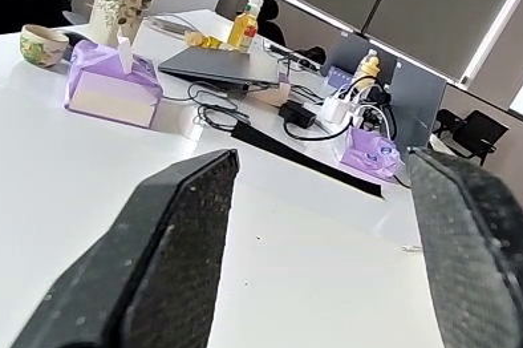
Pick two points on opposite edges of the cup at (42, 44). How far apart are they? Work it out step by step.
True span ~ 5.1 cm
Edge pixels: (37, 64), (47, 28)
Span in the image = sqrt((47 - 37)**2 + (64 - 28)**2) = 37 px
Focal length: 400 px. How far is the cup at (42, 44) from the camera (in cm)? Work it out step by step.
Depth = focal length * true span / span in the image = 400 * 5.1 / 37 = 55.1 cm
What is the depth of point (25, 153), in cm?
37.1
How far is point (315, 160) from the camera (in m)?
0.731
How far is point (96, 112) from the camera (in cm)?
49.3
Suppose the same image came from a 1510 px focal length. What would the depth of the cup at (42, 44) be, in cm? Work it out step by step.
Depth = focal length * true span / span in the image = 1510 * 5.1 / 37 = 208.1 cm
